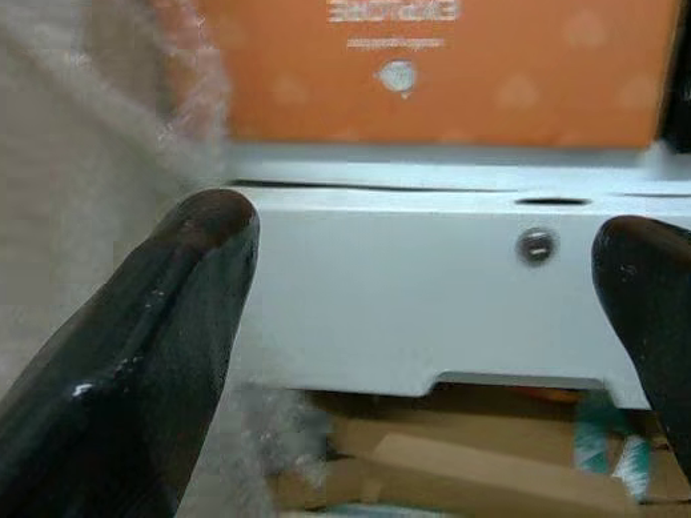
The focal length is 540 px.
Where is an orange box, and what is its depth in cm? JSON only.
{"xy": [380, 11], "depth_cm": 28.2}
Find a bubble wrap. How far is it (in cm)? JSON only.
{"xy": [80, 145], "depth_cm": 21.2}
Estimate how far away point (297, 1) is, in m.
0.286
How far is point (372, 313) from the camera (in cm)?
35.1
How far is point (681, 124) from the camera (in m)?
0.282
